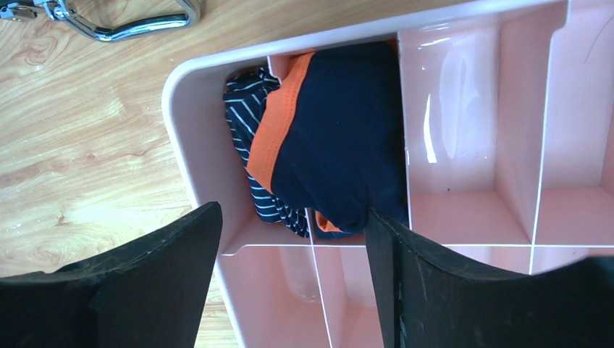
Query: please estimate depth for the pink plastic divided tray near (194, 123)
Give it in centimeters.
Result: 18.3 centimeters
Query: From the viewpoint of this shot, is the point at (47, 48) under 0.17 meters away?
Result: no
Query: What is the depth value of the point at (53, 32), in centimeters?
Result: 26.3 centimeters
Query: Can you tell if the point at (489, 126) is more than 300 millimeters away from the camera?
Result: no
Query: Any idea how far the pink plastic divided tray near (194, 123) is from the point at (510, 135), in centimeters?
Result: 18.7 centimeters
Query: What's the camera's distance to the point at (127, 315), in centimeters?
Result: 7.1 centimeters
